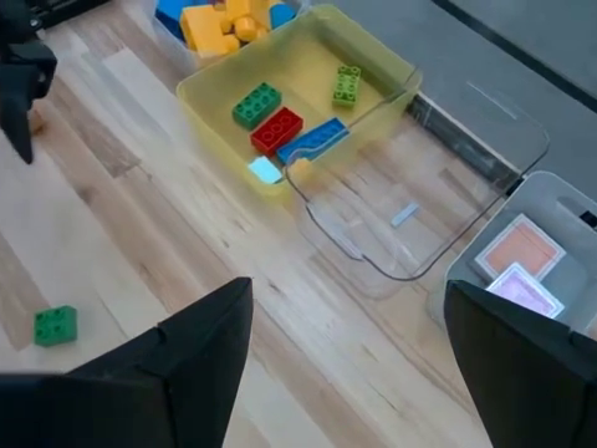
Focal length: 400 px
Give the depth of the spot at pixel [467, 427] relative to the camera. Answer: 0.387 metres.
Say whether the spot at pixel [315, 92] is located less than 0.33 metres from the camera that shot this. Yes or no? Answer: No.
how far is it the spot at pixel [443, 281] to the spot at pixel [83, 154] Answer: 0.455 metres.
